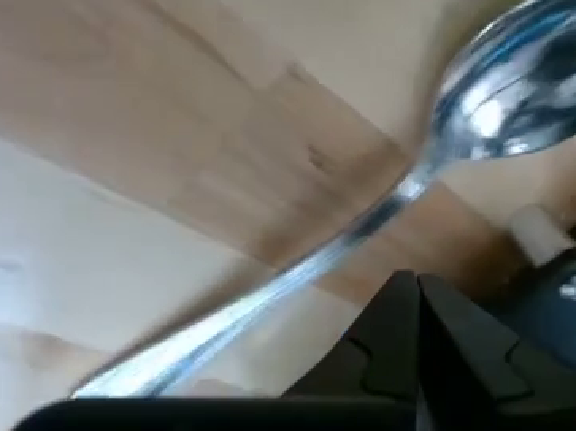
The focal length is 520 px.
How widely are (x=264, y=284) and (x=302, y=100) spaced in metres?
0.05

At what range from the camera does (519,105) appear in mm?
99

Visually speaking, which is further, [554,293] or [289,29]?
[554,293]

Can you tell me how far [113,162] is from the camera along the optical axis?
0.11 metres

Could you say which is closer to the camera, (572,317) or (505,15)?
(505,15)

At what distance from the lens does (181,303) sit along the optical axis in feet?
0.44

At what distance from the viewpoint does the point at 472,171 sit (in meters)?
0.12

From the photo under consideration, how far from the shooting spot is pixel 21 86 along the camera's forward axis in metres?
0.09

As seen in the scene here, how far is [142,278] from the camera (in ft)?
0.42

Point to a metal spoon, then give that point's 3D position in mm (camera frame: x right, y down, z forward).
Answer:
(559, 48), at (52, -32, 91)

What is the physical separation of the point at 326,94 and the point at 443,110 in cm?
2.4

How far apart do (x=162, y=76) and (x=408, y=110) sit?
0.165 ft

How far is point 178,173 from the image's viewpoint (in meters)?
0.11

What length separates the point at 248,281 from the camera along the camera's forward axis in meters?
0.13

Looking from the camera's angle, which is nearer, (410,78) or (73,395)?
(410,78)

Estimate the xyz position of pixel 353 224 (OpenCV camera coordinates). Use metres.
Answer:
(0.016, 0.002, 0.128)

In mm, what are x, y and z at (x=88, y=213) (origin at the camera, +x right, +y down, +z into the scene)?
(-40, -1, 113)
